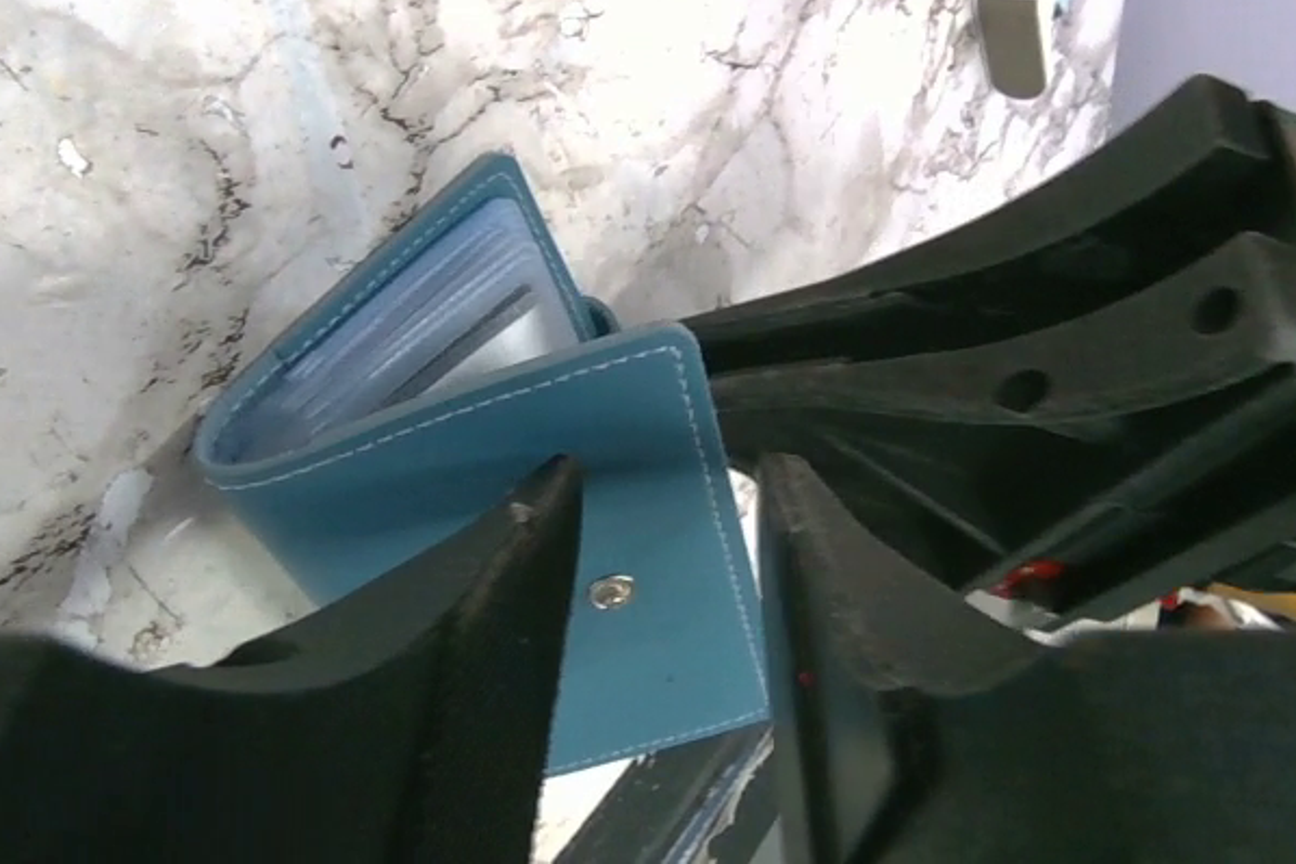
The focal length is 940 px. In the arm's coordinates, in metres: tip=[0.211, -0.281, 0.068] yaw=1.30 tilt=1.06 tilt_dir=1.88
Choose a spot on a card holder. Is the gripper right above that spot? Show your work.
Card holder: pixel (523, 382)
Where the gripper would land: (414, 390)
Error right in the image ≈ -0.019 m (measured in the arm's xy plane; from this camera angle, the point appears right of the landing spot)
Error up in the image ≈ 0.020 m
Image right, in the arm's axes = (cos(yaw), sin(yaw)) = (cos(1.30), sin(1.30)) = (0.267, 0.964)
Image up, in the arm's axes = (-sin(yaw), cos(yaw)) = (-0.964, 0.267)
Move = error right * image right + error up * image up = -0.019 * (0.267, 0.964) + 0.020 * (-0.964, 0.267) = (-0.024, -0.013) m
New position = tip + move = (0.211, -0.281) + (-0.024, -0.013) = (0.187, -0.294) m
Length of the move = sqrt((-0.024)^2 + (-0.013)^2) = 0.027 m
Lined up (within 0.02 m)? 0.027 >= 0.02, so no
